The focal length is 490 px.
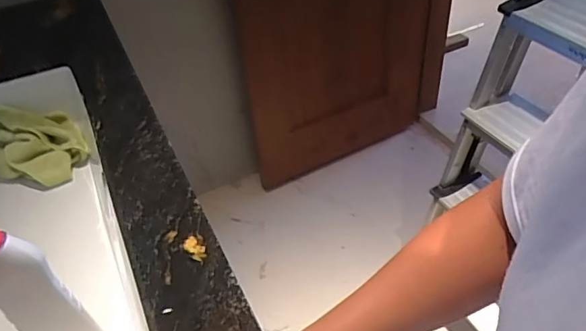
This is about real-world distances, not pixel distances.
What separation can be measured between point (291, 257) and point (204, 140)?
48.9cm

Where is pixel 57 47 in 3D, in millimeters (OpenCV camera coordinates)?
(-451, -226, 957)

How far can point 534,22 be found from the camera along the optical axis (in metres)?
0.870

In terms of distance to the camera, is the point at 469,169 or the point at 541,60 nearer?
the point at 541,60

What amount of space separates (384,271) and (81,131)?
2.638 ft

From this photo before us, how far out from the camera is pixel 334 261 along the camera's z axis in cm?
158.2

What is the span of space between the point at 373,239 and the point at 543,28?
98.2 cm

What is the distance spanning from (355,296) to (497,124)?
729mm

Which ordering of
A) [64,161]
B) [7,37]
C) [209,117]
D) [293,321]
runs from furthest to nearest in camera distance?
[209,117]
[293,321]
[7,37]
[64,161]

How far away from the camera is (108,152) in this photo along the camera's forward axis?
759 millimetres

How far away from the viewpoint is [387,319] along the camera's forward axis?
1.250 ft

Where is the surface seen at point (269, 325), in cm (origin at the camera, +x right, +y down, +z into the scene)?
(-7.0, 47.7, 146.1)

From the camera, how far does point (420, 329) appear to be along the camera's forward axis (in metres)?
0.388

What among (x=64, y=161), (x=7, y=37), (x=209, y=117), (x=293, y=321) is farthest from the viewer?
(x=209, y=117)

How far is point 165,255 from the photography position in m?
0.604

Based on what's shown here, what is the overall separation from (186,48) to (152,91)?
0.202 m

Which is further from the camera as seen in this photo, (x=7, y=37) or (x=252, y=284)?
(x=252, y=284)

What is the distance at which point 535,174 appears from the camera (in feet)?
1.047

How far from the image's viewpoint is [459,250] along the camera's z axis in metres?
0.381

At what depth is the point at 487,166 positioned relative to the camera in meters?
1.185

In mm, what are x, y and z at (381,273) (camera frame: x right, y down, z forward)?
(74, 91, 409)

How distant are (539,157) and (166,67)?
1403mm

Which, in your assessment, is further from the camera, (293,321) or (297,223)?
(297,223)
